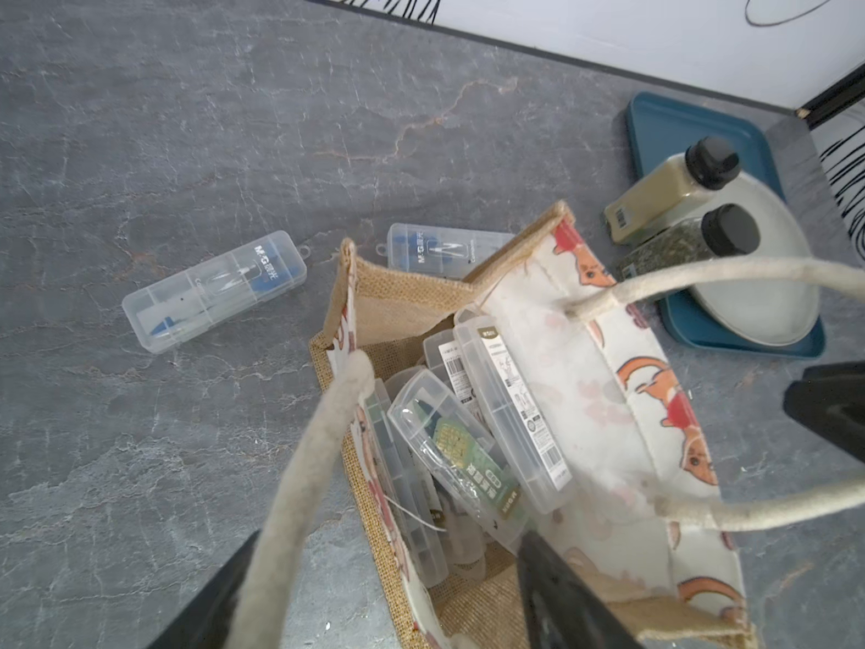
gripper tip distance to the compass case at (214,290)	236 millimetres
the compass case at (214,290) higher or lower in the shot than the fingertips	higher
